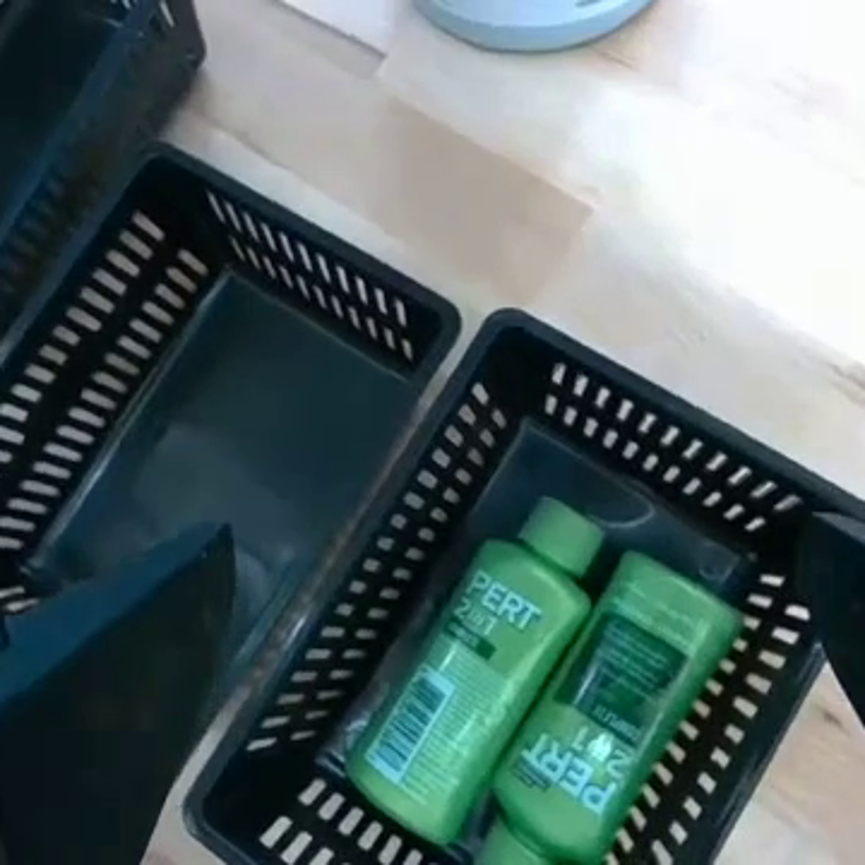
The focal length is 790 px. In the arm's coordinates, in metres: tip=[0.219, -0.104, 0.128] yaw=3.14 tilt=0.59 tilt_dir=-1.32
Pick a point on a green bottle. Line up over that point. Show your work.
Green bottle: pixel (426, 753)
Where the gripper would land: (565, 579)
Gap right in the picture ≈ -0.038 m
Gap up in the picture ≈ -0.045 m
Picture right, in the arm's axes = (cos(yaw), sin(yaw)) = (cos(3.14), sin(3.14)) = (-1.000, 0.002)
Picture up, in the arm's axes = (-sin(yaw), cos(yaw)) = (-0.002, -1.000)
Move = gap right × picture right + gap up × picture up = -0.038 × (-1.000, 0.002) + (-0.045) × (-0.002, -1.000) = (0.038, 0.045) m
Target = tip + move = (0.219, -0.104) + (0.038, 0.045) = (0.257, -0.059) m
Distance to move = √(0.038² + 0.045²) = 0.059 m
Already lined up (within 0.02 m)? 0.059 ≥ 0.02, so no
